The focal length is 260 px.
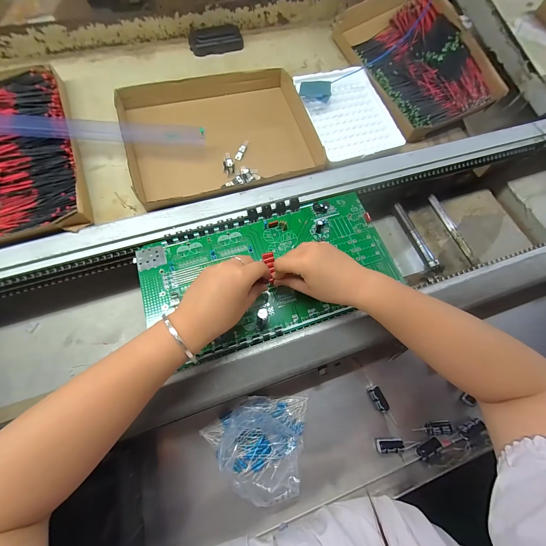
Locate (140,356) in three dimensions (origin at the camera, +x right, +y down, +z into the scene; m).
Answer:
(-0.116, 0.072, 0.223)

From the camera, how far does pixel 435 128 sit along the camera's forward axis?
0.480m

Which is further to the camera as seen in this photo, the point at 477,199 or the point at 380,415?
the point at 477,199

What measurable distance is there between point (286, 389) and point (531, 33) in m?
0.969

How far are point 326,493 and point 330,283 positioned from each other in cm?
28.0

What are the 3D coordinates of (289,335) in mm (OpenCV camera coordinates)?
(22, 82, 333)

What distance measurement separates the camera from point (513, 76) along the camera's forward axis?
580 mm

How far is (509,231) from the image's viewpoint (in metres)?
0.544

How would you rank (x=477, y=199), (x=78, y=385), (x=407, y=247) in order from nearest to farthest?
1. (x=78, y=385)
2. (x=407, y=247)
3. (x=477, y=199)

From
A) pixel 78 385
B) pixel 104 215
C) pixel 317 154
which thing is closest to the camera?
pixel 78 385

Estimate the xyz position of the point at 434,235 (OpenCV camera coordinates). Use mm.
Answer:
(340, -79, 540)

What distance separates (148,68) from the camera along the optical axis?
0.496 metres

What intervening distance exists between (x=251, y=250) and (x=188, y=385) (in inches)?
7.80

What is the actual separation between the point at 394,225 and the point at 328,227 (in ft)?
0.681

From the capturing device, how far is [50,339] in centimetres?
42.2

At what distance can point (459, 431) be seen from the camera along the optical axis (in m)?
0.344

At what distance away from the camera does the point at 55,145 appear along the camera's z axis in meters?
0.403

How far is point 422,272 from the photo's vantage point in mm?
494

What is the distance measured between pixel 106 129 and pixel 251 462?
57.8cm

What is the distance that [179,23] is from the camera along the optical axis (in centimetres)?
50.6

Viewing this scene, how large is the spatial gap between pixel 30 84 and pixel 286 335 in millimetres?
580

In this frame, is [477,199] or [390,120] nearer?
[390,120]

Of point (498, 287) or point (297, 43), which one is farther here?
point (297, 43)
